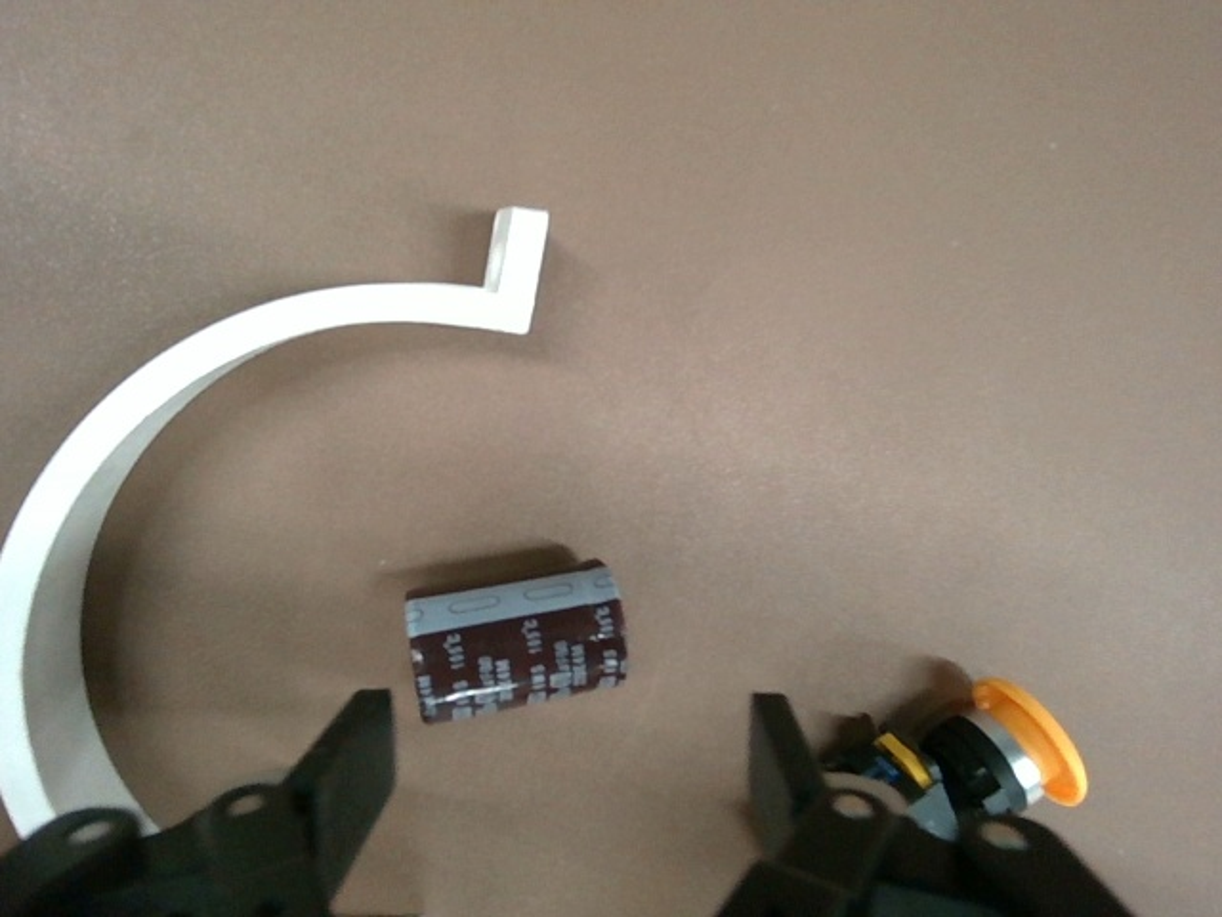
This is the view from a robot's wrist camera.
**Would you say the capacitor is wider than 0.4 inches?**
Yes

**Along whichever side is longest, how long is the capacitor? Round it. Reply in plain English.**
About 2 inches.

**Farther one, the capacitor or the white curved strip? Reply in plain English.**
The capacitor is the more distant one.

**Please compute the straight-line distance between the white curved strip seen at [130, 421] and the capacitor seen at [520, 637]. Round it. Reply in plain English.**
Just about 3 inches.

